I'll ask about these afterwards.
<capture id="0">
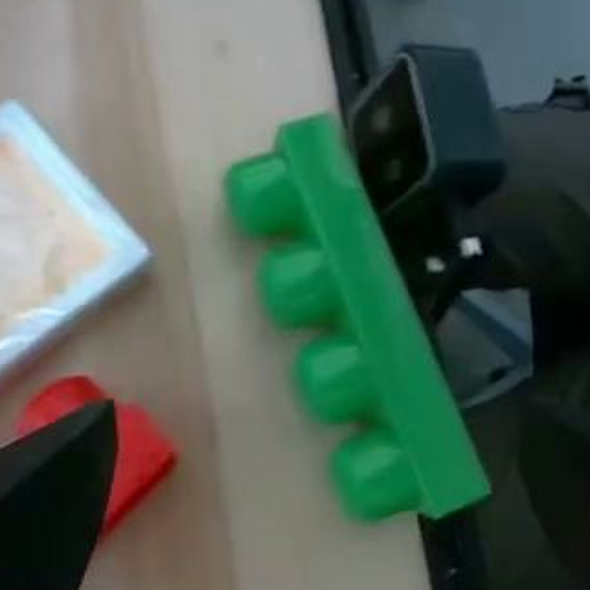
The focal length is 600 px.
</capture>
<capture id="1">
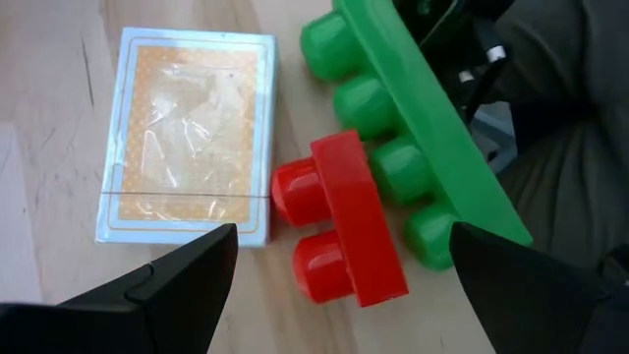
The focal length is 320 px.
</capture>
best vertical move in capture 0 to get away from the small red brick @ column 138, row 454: up
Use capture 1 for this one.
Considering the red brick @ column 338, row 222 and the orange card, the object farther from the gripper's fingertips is the orange card.
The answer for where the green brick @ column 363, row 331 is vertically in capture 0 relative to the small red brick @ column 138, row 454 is up.
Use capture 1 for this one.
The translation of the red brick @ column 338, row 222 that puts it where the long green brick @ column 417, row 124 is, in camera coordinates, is 3.2 centimeters right, 3.7 centimeters up and 0.8 centimeters forward.
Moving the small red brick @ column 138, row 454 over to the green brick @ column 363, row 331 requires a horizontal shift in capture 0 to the right.
